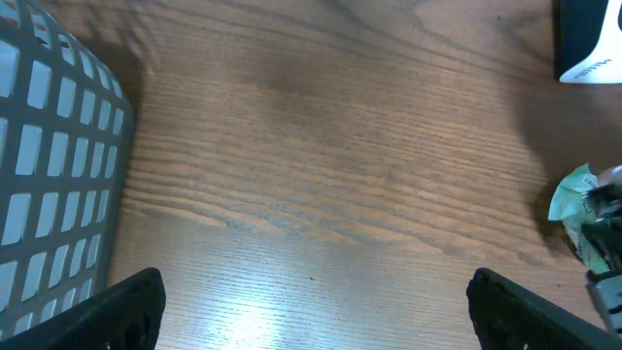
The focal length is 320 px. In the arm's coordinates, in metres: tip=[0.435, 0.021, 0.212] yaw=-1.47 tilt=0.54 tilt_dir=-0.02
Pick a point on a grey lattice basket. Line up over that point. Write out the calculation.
Grey lattice basket: pixel (65, 110)
Spot straight below the gripper: (294, 227)
Offset right in the picture ≈ -0.142 m
Offset up in the picture ≈ 0.079 m
Picture right, in the arm's axes = (cos(yaw), sin(yaw)) = (cos(-1.47), sin(-1.47)) = (0.101, -0.995)
Picture up, in the arm's axes = (-sin(yaw), cos(yaw)) = (0.995, 0.101)
Move = offset right × picture right + offset up × picture up = -0.142 × (0.101, -0.995) + 0.079 × (0.995, 0.101) = (0.064, 0.149) m
Goal = tip + move = (0.435, 0.021) + (0.064, 0.149) = (0.499, 0.170) m
Distance to move = √(0.064² + 0.149²) = 0.162 m
Lined up before the move (within 0.02 m)? 0.162 ≥ 0.02, so no
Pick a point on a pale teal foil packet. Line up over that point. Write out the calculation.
Pale teal foil packet: pixel (570, 212)
Spot straight below the gripper: (294, 227)
Offset right in the picture ≈ 0.265 m
Offset up in the picture ≈ 0.019 m
Picture right, in the arm's axes = (cos(yaw), sin(yaw)) = (cos(-1.47), sin(-1.47)) = (0.101, -0.995)
Picture up, in the arm's axes = (-sin(yaw), cos(yaw)) = (0.995, 0.101)
Move = offset right × picture right + offset up × picture up = 0.265 × (0.101, -0.995) + 0.019 × (0.995, 0.101) = (0.046, -0.262) m
Goal = tip + move = (0.435, 0.021) + (0.046, -0.262) = (0.481, -0.241) m
Distance to move = √(0.046² + (-0.262)²) = 0.266 m
Lined up before the move (within 0.02 m)? 0.266 ≥ 0.02, so no
